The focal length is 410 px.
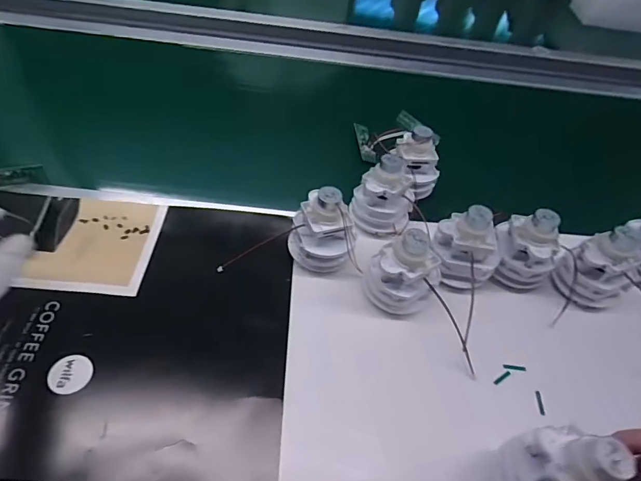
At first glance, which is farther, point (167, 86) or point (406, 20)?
point (406, 20)

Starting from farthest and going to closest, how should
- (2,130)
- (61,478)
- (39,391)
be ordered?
(2,130) → (39,391) → (61,478)

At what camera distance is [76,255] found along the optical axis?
410mm

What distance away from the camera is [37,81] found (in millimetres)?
903

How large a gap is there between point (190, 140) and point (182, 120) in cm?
5.2

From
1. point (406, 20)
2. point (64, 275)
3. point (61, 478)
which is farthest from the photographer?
point (406, 20)

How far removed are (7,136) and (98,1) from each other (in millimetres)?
394

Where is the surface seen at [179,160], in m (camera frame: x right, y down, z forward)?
(-0.367, -0.208, 1.058)

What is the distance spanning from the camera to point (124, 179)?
1.038 m

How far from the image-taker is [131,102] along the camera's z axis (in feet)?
3.244

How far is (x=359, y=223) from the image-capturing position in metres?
0.477

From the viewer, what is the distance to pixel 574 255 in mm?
429

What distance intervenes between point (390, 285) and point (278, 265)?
12.1 cm

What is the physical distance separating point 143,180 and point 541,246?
94.4cm

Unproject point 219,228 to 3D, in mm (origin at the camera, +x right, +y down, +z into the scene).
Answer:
(-116, -14, 466)

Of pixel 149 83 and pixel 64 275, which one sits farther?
pixel 149 83

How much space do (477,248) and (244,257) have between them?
23.8 centimetres

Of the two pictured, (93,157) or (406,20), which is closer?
(93,157)

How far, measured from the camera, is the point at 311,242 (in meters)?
0.414

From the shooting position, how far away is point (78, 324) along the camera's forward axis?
367 millimetres

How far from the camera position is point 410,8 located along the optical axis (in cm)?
130.4

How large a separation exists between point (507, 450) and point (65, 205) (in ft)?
1.613

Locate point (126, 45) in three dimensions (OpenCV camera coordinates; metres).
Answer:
(-0.446, -0.447, 0.936)
